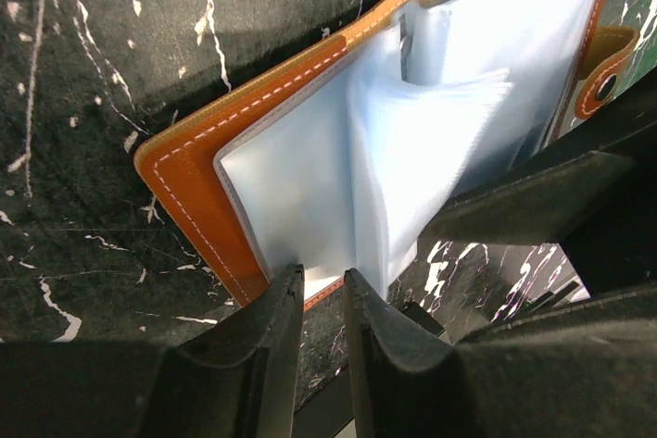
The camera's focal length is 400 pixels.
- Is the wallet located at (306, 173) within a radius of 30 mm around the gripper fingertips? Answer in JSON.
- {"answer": false}
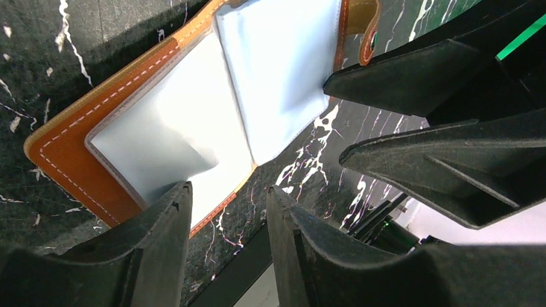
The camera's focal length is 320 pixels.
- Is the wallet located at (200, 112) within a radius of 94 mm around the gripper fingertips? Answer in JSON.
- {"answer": true}
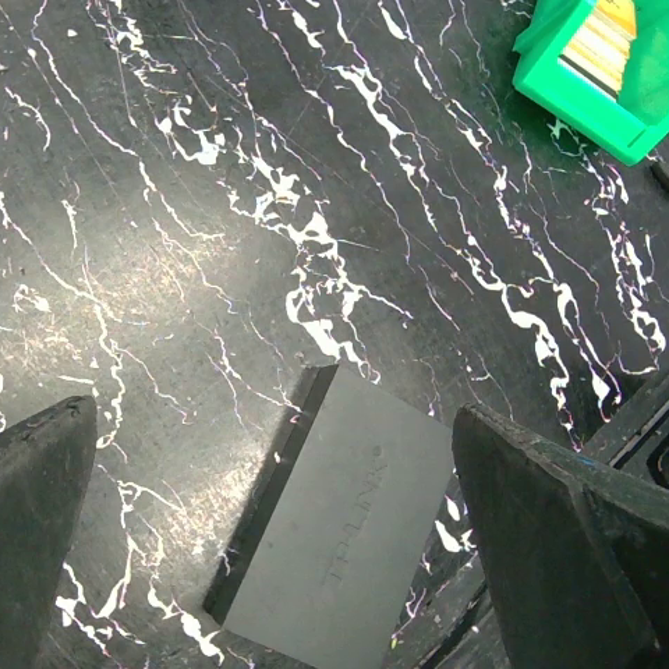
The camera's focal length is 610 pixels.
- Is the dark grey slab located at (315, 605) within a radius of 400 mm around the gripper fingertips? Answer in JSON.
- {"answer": true}
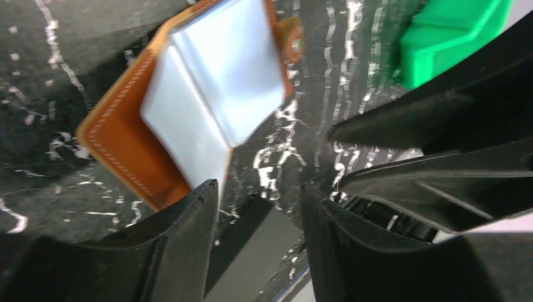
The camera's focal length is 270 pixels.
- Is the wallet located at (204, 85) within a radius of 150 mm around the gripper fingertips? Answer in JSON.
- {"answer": true}
